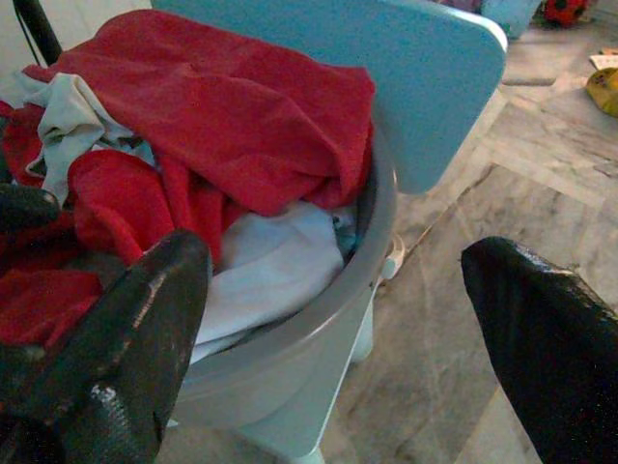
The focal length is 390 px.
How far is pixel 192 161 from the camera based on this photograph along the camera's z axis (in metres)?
0.235

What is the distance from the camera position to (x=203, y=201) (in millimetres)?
234

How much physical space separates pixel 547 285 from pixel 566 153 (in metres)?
1.324

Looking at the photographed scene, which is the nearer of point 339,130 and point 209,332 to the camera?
point 209,332

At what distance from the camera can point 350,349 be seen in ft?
1.661

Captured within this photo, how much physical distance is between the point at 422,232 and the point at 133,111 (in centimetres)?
83.2

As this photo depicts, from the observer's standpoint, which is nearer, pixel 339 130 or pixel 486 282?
pixel 486 282

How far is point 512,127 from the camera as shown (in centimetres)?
122.0

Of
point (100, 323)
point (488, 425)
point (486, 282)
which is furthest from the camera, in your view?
point (488, 425)

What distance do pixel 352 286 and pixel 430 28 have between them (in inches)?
9.98

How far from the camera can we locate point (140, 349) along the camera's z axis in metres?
0.063

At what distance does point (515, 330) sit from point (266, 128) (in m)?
0.211

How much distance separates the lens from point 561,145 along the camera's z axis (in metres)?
1.176

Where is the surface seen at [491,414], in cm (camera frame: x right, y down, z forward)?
(34.5, 35.6, 72.8)

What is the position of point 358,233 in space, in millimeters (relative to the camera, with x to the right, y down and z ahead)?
(33, 5, 264)

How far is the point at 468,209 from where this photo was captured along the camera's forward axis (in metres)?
1.019

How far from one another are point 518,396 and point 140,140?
247mm

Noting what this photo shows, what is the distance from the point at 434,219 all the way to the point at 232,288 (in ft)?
2.851

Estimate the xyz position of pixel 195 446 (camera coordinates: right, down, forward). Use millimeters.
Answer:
(-204, 391, 684)

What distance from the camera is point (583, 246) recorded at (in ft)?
3.139

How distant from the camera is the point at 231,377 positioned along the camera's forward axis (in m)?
0.177

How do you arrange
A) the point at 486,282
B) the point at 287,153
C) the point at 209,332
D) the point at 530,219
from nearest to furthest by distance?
1. the point at 486,282
2. the point at 209,332
3. the point at 287,153
4. the point at 530,219

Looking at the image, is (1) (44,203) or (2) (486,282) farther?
(1) (44,203)
